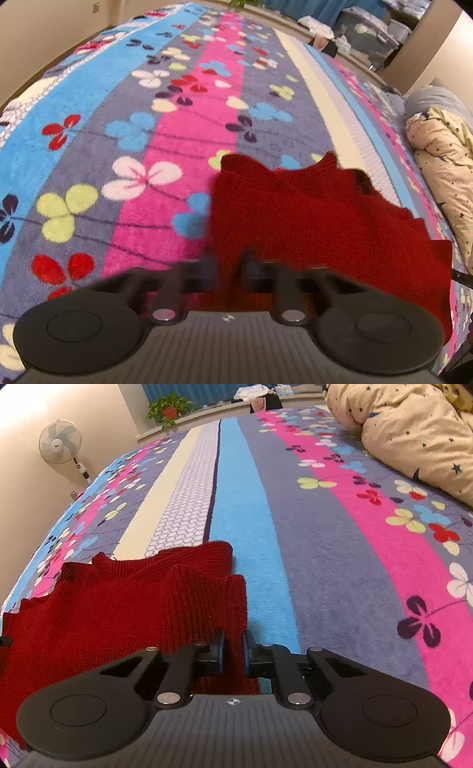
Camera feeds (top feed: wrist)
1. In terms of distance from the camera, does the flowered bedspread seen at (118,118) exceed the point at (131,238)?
yes
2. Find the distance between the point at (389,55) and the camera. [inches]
57.0 in
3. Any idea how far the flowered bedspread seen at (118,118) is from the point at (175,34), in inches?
17.8 in
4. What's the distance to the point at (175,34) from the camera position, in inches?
19.9 in
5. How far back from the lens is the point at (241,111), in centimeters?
36.2 cm
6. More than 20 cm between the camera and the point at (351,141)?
yes
